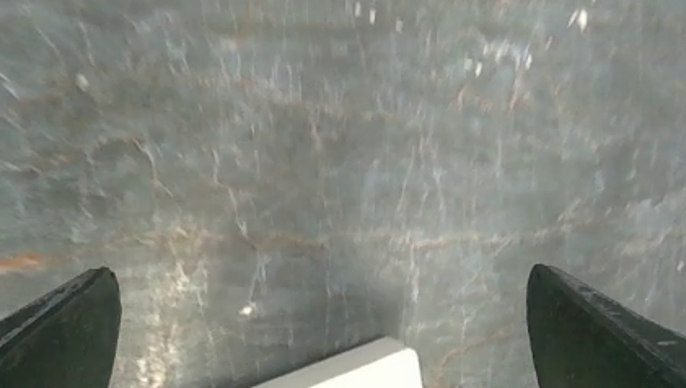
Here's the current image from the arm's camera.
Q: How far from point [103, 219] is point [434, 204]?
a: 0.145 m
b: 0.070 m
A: a
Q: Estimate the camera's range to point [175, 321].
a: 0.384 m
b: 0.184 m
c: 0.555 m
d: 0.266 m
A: d
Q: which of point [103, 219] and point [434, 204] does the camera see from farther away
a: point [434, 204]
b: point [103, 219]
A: a
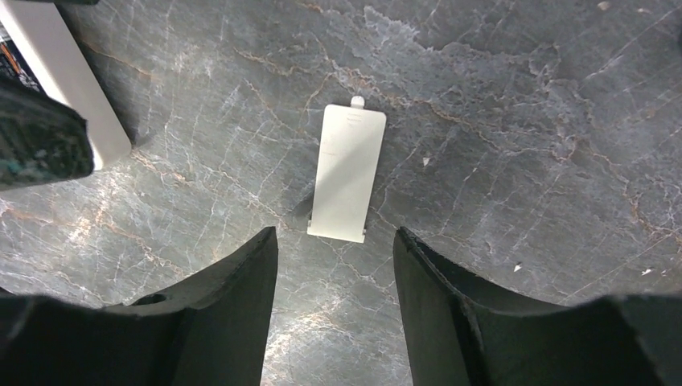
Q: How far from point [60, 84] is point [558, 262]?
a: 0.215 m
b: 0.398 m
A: a
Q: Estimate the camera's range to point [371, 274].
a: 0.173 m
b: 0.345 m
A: a
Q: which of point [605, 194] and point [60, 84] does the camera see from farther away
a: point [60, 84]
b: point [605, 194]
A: b
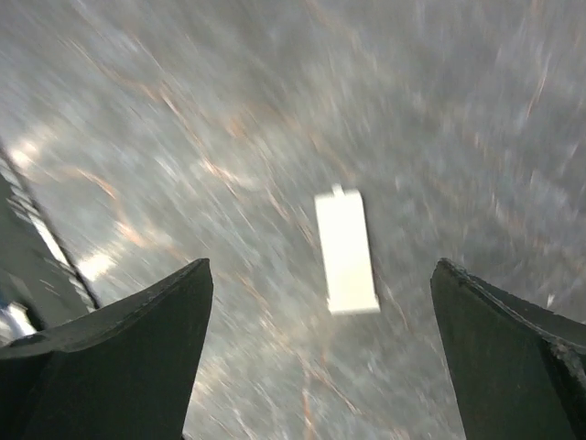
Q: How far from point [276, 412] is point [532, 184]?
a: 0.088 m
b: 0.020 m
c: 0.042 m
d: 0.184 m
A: d
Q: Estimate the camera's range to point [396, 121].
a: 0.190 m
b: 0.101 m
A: a
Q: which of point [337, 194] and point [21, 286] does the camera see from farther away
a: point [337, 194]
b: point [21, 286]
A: b
